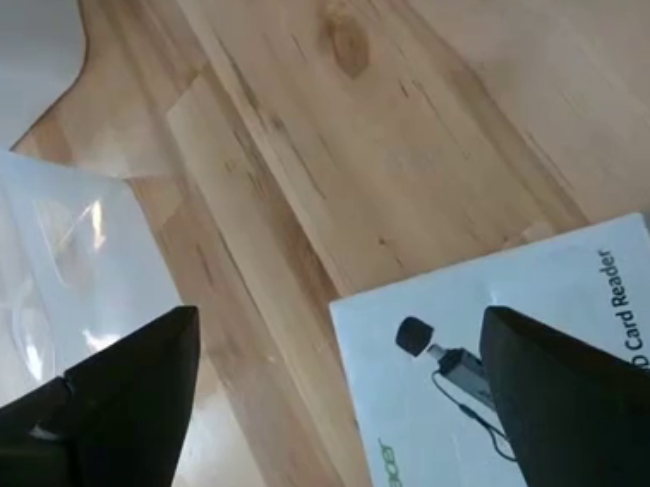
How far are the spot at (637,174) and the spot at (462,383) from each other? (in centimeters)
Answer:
It comes to 8.8cm.
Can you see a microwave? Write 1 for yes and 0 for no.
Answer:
0
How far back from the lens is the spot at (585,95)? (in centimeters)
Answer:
I'd estimate 18.8cm.
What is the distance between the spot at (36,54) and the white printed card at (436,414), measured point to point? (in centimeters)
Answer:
Best guess: 31.3cm.
